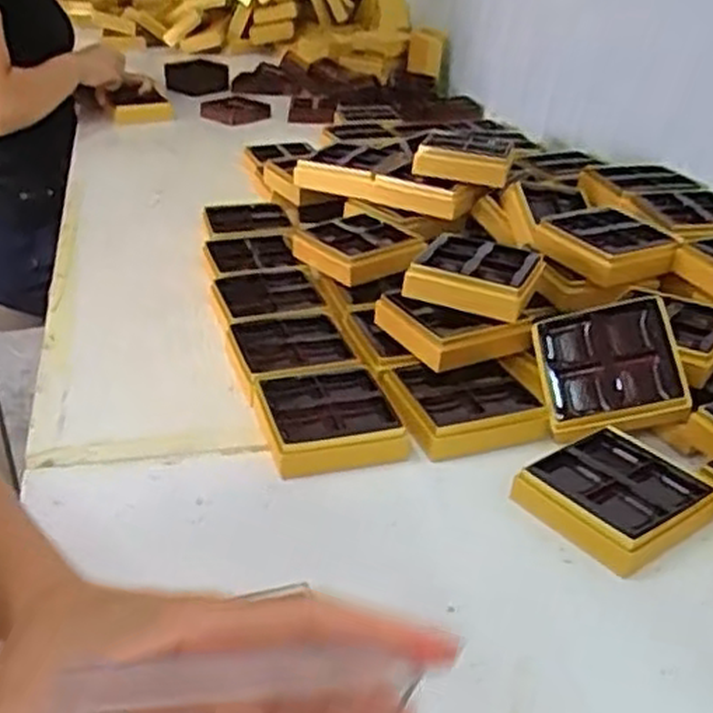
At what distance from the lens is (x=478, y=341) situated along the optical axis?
670 millimetres

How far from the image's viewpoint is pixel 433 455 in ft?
1.956

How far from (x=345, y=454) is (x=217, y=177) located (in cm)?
70.5

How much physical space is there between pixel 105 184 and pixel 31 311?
0.432 meters

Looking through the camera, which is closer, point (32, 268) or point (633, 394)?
point (633, 394)

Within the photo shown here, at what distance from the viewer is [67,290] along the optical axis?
0.834m

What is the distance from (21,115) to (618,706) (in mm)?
1210

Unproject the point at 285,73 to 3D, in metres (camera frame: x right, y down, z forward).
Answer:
(-0.159, -0.589, 1.787)

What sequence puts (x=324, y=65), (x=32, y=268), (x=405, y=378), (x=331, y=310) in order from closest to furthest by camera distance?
(x=405, y=378), (x=331, y=310), (x=32, y=268), (x=324, y=65)

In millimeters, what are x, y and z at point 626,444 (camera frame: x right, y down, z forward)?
(197, 68, 586)

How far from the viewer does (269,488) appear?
558 mm

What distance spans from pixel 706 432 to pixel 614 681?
230 mm

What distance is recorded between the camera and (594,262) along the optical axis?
752 mm

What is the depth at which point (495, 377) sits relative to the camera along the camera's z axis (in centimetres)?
64.8

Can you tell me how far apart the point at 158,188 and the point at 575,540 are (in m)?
0.834

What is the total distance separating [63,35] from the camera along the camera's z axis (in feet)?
4.843

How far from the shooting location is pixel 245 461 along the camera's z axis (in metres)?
0.580

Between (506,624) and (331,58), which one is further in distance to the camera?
(331,58)

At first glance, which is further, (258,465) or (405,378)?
(405,378)

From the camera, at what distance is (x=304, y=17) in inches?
84.52

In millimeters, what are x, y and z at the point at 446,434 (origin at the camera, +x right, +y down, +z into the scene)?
(67, 62, 596)

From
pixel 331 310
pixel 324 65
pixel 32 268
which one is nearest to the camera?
pixel 331 310

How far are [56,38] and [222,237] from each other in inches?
31.13
